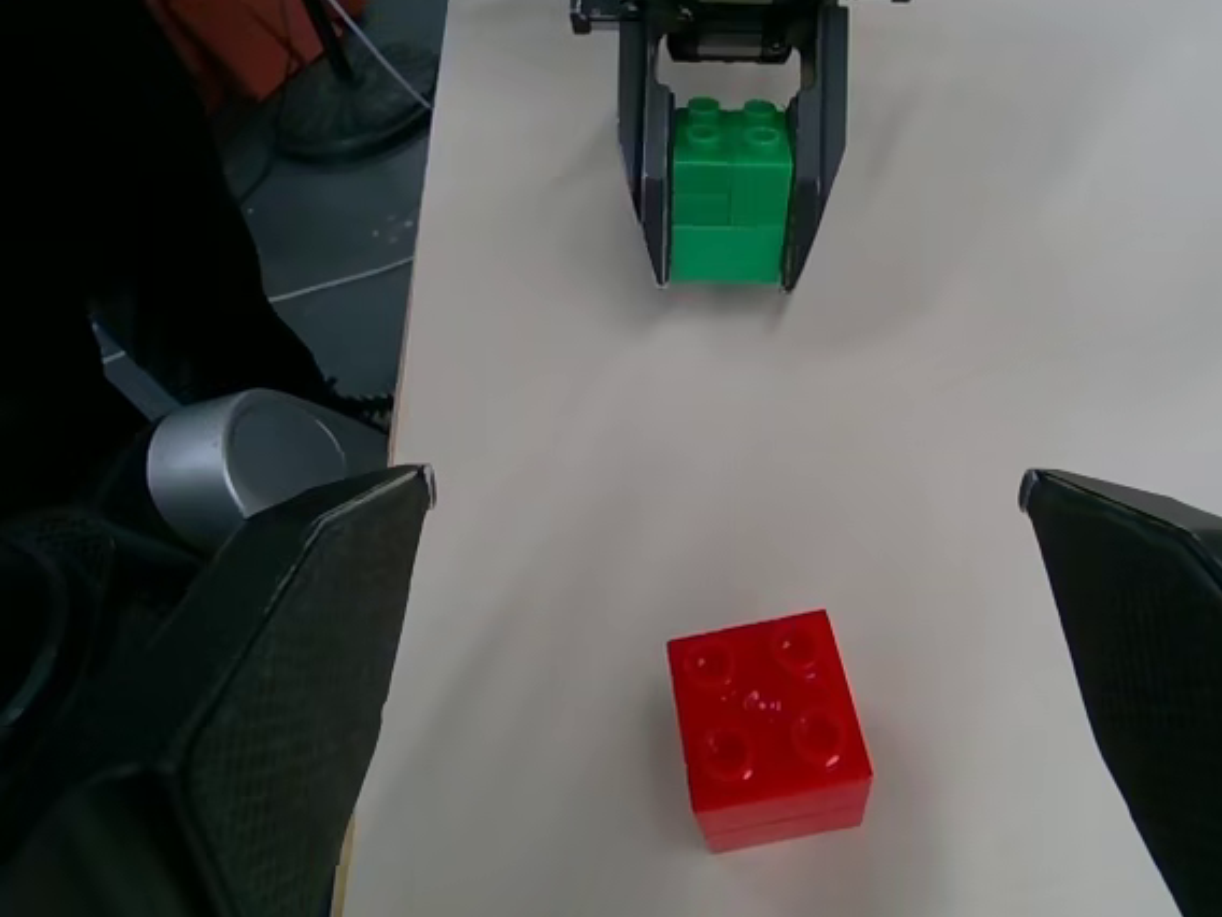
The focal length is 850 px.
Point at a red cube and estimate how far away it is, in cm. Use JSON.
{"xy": [777, 763], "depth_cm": 14.2}
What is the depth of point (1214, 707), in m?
0.067
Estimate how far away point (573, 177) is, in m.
0.304
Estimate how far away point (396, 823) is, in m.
0.175
